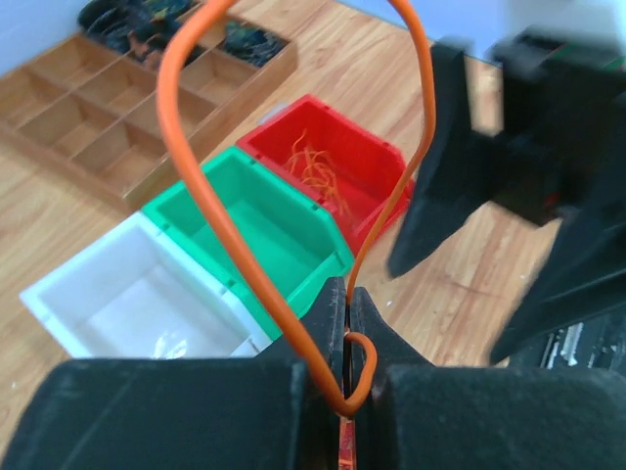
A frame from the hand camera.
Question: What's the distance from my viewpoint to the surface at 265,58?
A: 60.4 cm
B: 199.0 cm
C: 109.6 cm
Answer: A

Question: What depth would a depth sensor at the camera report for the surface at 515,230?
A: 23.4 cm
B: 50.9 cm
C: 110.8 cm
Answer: B

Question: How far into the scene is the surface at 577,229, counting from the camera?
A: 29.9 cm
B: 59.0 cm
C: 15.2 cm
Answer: C

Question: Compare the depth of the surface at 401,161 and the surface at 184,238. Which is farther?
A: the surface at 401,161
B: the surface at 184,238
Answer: A

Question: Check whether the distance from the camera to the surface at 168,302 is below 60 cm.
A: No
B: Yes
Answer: B

